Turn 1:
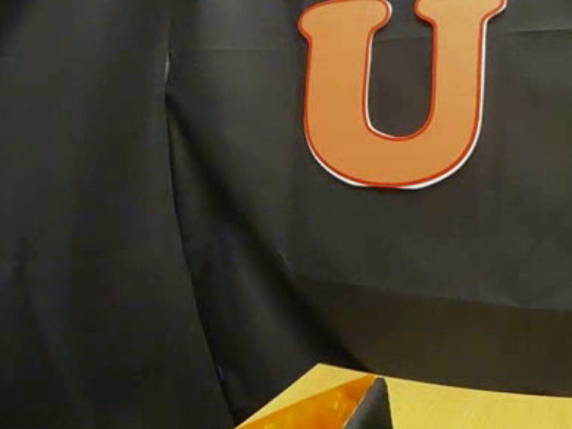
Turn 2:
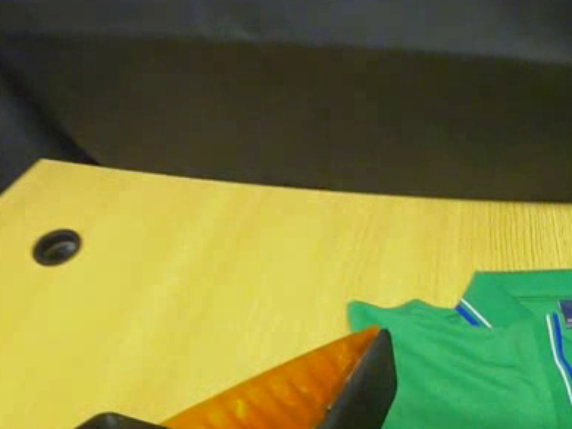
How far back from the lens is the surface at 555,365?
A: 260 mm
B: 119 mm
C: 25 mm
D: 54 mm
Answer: A
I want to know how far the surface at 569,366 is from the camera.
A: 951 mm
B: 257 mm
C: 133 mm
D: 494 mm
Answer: B
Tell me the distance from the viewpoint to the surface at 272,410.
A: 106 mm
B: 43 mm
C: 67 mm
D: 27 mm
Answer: A
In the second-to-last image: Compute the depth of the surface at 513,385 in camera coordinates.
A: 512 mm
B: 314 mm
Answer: A
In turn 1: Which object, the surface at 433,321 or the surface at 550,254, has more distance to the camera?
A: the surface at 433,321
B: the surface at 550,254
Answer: A
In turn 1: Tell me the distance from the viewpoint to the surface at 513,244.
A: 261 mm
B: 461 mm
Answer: B
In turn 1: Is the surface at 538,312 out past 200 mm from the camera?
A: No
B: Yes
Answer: B
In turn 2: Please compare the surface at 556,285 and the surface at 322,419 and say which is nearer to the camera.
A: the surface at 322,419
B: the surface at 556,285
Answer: A
